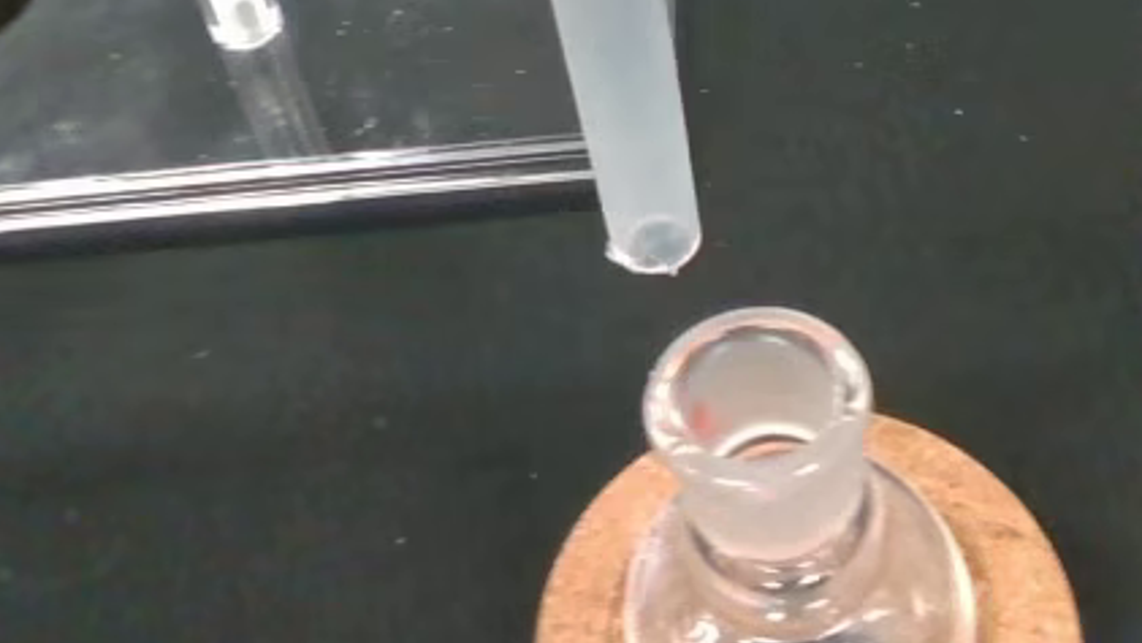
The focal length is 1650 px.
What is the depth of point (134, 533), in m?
0.301
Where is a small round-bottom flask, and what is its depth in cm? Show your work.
Pixel: (798, 592)
Edges: (641, 542), (953, 542)
Apparent size = 953 - 641 = 312 px
Real size ~ 4.4 cm
Distance from the camera = focal length * real size / apparent size = 1650 * 4.4 / 312 = 23.3 cm
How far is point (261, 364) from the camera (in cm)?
32.4
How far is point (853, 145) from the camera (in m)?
0.344
